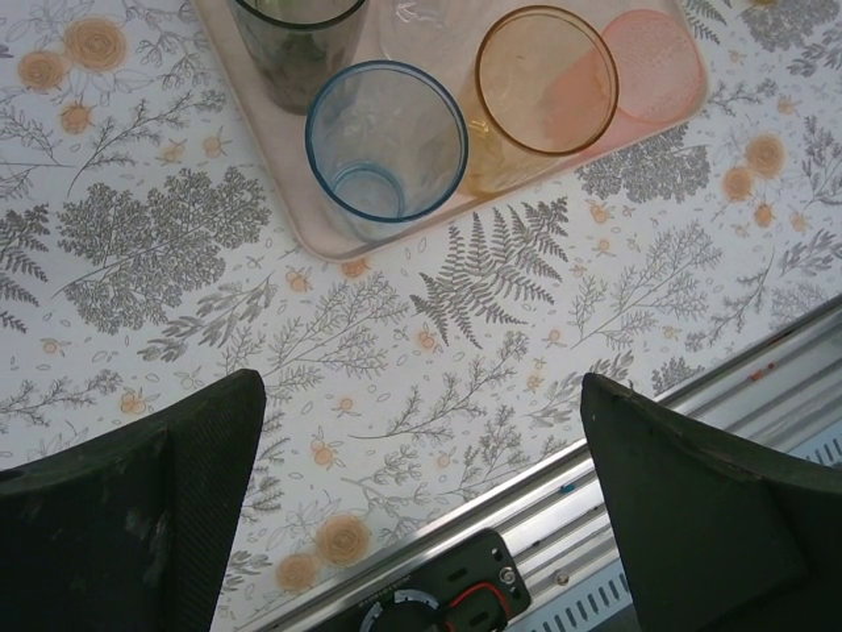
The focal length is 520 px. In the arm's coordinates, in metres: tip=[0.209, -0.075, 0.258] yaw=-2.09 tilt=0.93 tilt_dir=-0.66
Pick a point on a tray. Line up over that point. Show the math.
Tray: pixel (276, 131)
Going straight down, the gripper lands at: (365, 357)
Error right in the picture: about -0.068 m
Error up in the picture: about 0.170 m
Picture right, in the arm's axes = (cos(yaw), sin(yaw)) = (cos(-2.09), sin(-2.09)) = (-0.496, -0.868)
Picture up, in the arm's axes = (-sin(yaw), cos(yaw)) = (0.868, -0.496)
Move = error right * picture right + error up * picture up = -0.068 * (-0.496, -0.868) + 0.170 * (0.868, -0.496) = (0.181, -0.025) m
Goal = tip + move = (0.209, -0.075) + (0.181, -0.025) = (0.390, -0.100) m
Distance to move = sqrt(0.181^2 + (-0.025)^2) = 0.183 m
Lined up already (within 0.02 m)? 0.183 >= 0.02, so no
